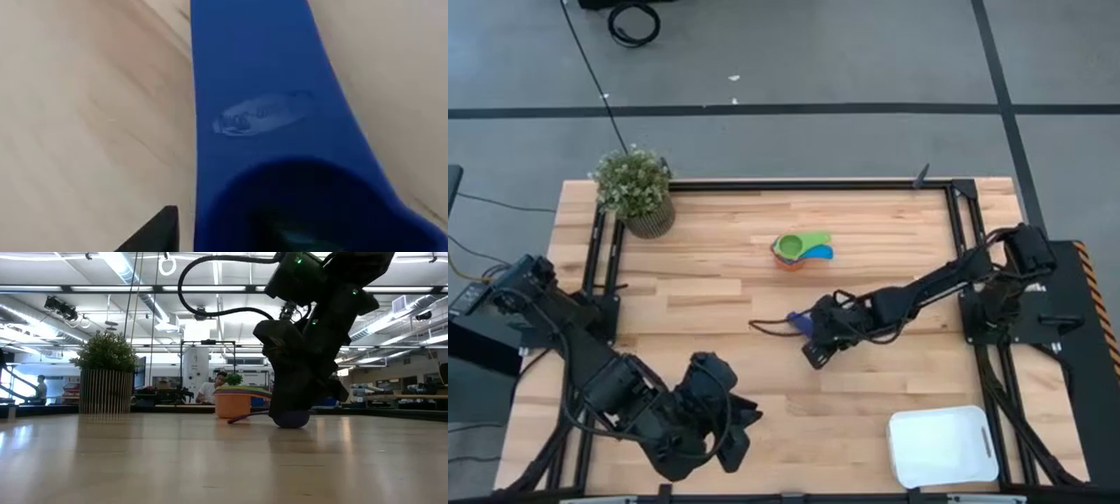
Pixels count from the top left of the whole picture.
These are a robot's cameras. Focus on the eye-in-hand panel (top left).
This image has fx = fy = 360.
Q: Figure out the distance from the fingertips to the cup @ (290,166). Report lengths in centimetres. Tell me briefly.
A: About 3 cm.
